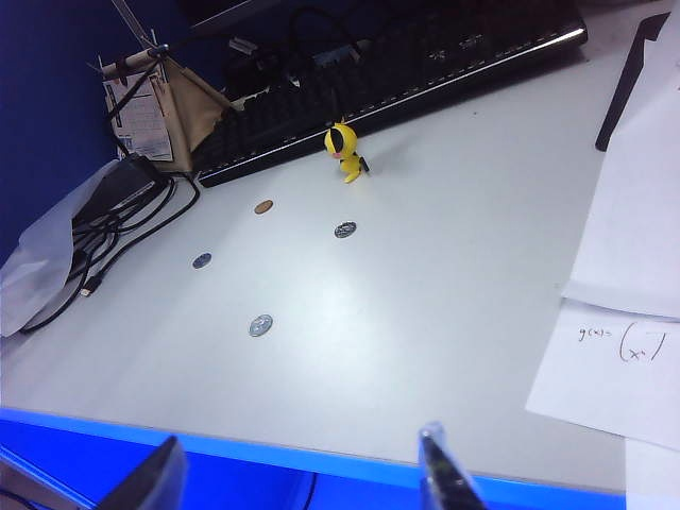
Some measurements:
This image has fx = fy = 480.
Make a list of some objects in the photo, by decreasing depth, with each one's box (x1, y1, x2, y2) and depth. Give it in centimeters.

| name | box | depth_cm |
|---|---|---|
| white paper sheet | [103, 73, 173, 162] | 66.3 |
| brown paper bag | [103, 53, 231, 172] | 62.0 |
| white plastic bag | [0, 160, 118, 337] | 52.5 |
| black cable | [81, 175, 200, 295] | 51.2 |
| black keyboard | [192, 0, 588, 186] | 48.1 |
| silver coin | [192, 253, 211, 269] | 45.3 |
| yellow toy figurine | [324, 123, 369, 183] | 41.8 |
| silver coin | [335, 222, 357, 238] | 39.0 |
| silver coin | [249, 314, 273, 337] | 34.4 |
| white paper sheet | [563, 12, 680, 318] | 25.2 |
| white paper sheet | [527, 300, 680, 449] | 21.2 |
| white paper sheet | [626, 440, 680, 510] | 17.8 |

